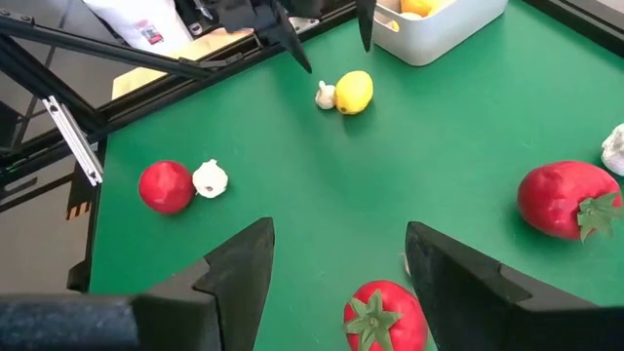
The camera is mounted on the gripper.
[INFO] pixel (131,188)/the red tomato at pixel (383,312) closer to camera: red tomato at pixel (383,312)
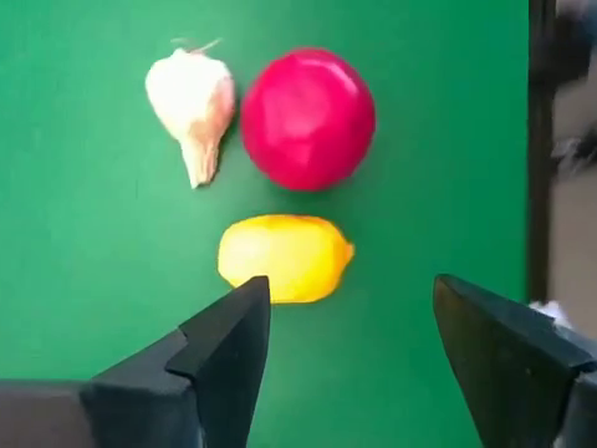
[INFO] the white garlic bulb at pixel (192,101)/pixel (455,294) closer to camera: pixel (455,294)
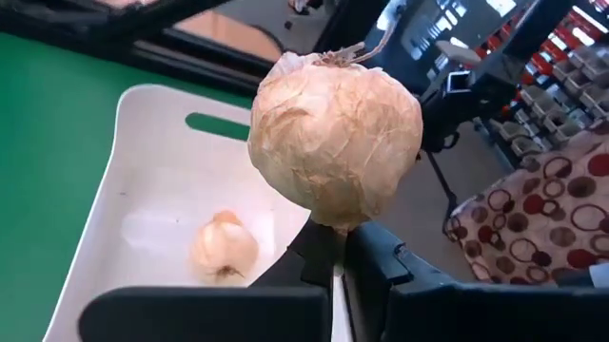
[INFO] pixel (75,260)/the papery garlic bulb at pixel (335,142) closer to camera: papery garlic bulb at pixel (335,142)
